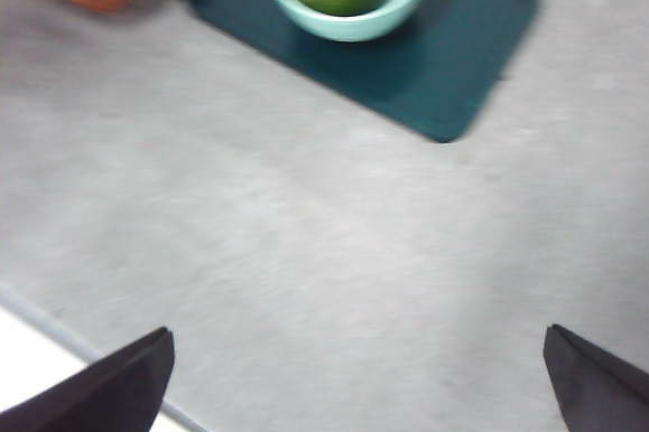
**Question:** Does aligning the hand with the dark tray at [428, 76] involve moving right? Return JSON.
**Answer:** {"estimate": true}

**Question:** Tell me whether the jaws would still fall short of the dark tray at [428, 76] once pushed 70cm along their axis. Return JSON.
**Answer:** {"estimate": false}

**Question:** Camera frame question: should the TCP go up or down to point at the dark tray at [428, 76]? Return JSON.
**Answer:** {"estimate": "up"}

